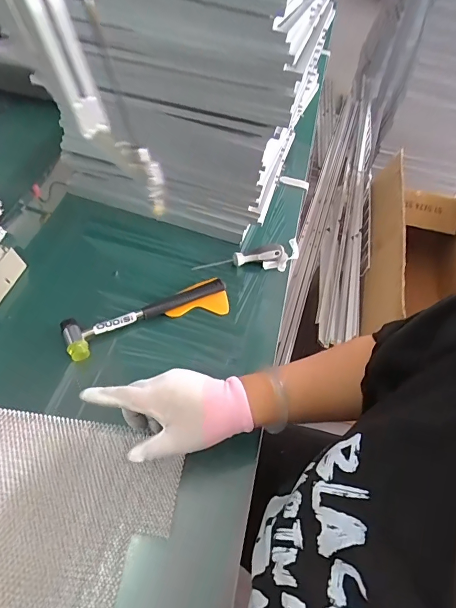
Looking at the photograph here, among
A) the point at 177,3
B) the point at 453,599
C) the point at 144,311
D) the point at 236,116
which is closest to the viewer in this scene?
the point at 453,599

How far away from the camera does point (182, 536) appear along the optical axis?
1.651 feet

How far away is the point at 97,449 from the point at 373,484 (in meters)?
0.298

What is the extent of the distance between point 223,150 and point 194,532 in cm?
50.4

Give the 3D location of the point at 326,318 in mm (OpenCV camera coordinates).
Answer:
(256, 39, 1042)

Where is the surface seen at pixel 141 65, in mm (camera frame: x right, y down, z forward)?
(-105, -290, 485)

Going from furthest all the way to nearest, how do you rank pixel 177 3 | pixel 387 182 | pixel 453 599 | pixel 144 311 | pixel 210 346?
1. pixel 387 182
2. pixel 210 346
3. pixel 144 311
4. pixel 177 3
5. pixel 453 599

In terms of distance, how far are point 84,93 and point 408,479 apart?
32.6 centimetres

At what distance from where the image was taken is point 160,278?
0.854 meters

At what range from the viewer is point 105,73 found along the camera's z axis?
1.675 ft

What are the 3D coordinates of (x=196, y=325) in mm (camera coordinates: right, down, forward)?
(-72, 49, 902)

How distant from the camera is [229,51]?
445 millimetres

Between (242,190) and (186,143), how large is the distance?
0.107 m

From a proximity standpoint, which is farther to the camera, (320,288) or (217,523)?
(320,288)

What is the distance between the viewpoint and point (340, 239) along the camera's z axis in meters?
0.997

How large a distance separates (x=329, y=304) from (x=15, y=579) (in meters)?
0.837

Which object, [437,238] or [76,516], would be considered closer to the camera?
[76,516]

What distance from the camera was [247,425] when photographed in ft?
1.399

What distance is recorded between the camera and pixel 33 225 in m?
1.716

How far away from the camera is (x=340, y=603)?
258 millimetres

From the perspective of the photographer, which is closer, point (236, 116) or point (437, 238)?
point (236, 116)

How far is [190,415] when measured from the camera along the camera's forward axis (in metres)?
0.411

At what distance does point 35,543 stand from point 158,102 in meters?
0.526
